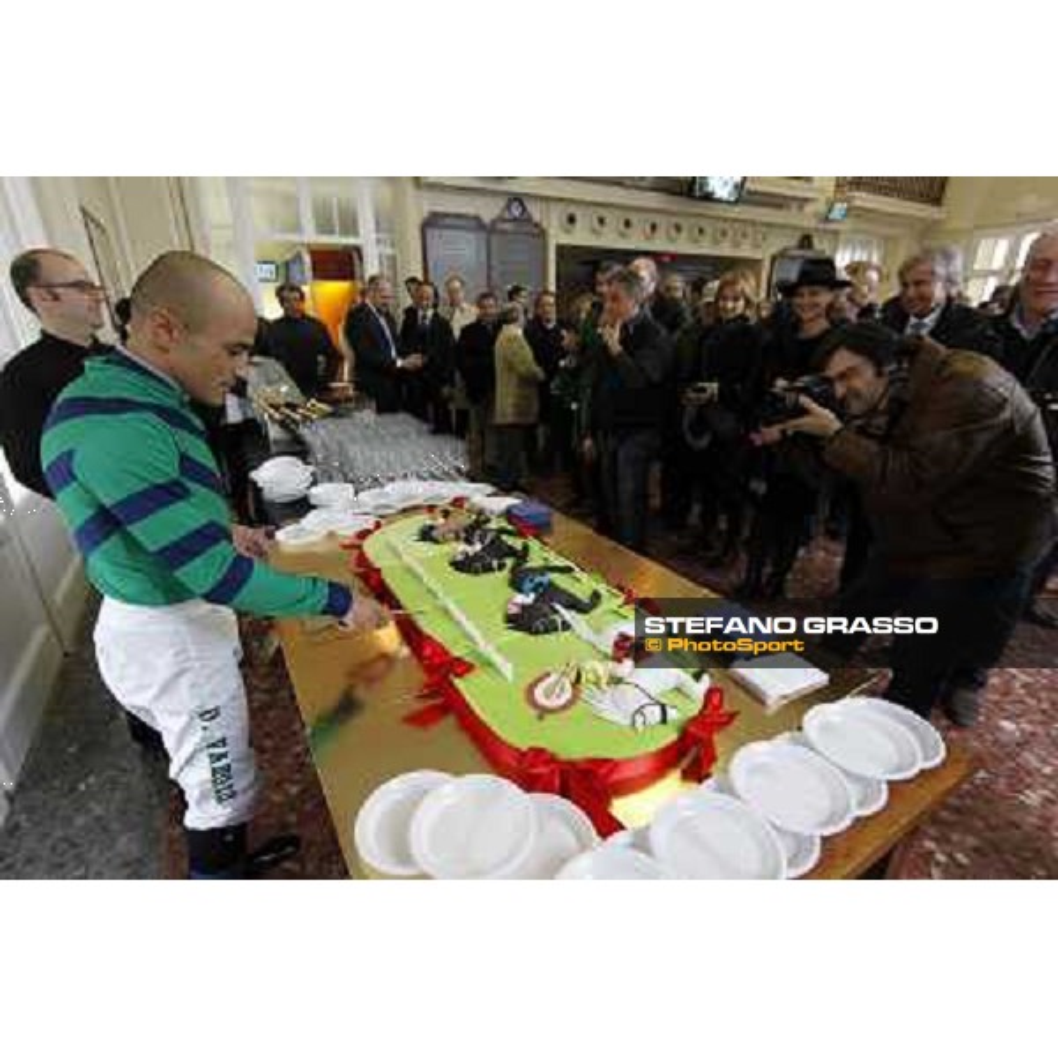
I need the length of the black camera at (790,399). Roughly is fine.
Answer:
around 0.2 m
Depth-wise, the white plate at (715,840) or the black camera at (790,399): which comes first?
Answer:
Should be the white plate.
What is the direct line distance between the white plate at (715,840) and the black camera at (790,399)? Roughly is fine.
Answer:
approx 1.2 m
